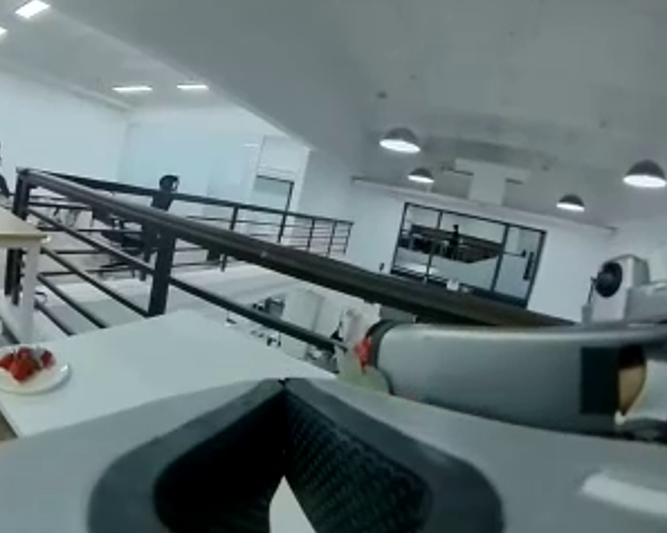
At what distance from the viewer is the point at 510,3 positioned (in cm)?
289.1

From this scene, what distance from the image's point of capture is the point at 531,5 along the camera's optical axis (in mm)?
2850

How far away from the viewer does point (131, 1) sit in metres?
1.807

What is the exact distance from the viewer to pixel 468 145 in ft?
22.164

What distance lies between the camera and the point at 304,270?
977 mm

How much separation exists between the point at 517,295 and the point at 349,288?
799.2cm

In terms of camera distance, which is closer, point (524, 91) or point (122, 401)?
point (122, 401)

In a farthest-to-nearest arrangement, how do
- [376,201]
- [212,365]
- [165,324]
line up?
[376,201] → [165,324] → [212,365]

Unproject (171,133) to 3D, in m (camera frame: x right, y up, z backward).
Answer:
(-3.230, 2.639, -5.971)

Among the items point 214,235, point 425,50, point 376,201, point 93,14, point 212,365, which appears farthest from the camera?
point 376,201

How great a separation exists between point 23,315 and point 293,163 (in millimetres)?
5236

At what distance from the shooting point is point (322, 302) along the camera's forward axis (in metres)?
9.318

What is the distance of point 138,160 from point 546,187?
8.760 meters

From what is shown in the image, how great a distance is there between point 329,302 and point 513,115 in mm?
6233

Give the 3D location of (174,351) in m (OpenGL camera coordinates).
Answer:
(-0.370, -0.212, -0.747)

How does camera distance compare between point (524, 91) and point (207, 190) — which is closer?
point (524, 91)

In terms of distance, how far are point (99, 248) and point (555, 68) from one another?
544.6 centimetres

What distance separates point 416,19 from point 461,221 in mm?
4879

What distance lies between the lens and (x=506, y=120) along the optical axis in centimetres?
550.9

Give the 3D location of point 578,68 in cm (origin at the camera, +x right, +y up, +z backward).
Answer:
(337.3, 247.5, -365.1)

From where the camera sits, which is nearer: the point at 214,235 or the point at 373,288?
the point at 373,288

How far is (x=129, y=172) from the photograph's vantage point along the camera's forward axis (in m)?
6.069

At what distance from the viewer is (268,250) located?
1.014 meters
